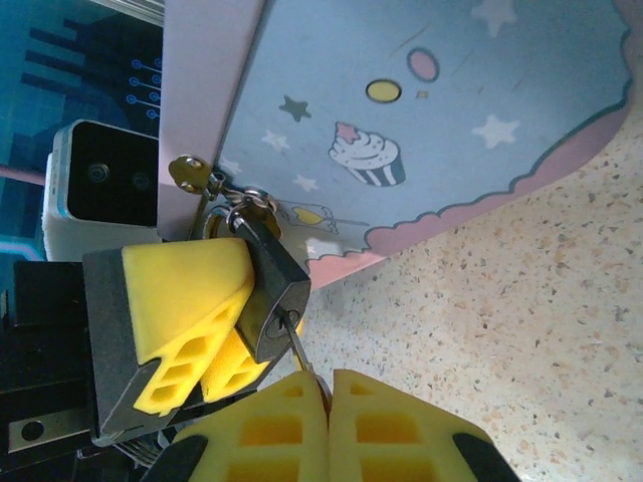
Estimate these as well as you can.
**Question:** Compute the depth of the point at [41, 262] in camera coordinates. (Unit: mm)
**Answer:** 141 mm

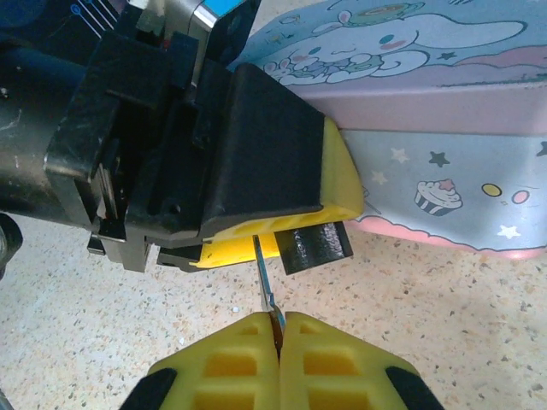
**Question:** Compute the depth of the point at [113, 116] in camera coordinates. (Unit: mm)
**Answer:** 77 mm

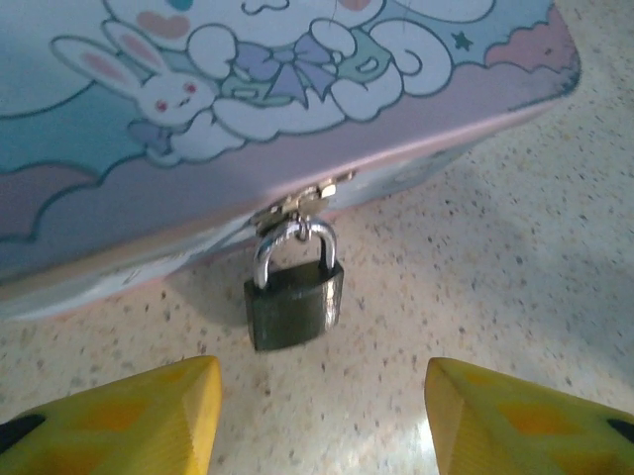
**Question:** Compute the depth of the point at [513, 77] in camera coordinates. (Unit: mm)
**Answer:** 98 mm

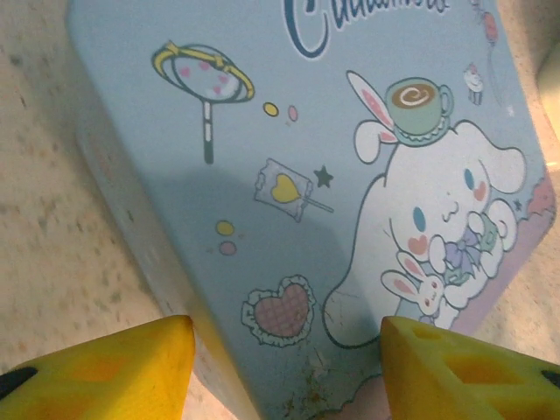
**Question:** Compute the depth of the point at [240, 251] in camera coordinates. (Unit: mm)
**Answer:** 75 mm

